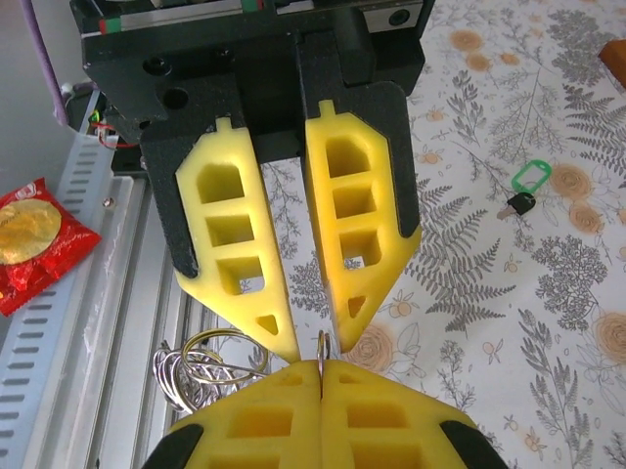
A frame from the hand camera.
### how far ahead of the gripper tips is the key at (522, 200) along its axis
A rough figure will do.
25cm.

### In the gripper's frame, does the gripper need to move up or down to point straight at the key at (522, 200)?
Down.

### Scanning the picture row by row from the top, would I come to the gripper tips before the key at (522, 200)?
No.

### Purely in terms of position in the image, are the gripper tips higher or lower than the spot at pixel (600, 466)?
Higher.

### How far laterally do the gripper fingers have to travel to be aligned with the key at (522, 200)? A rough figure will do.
19cm right.

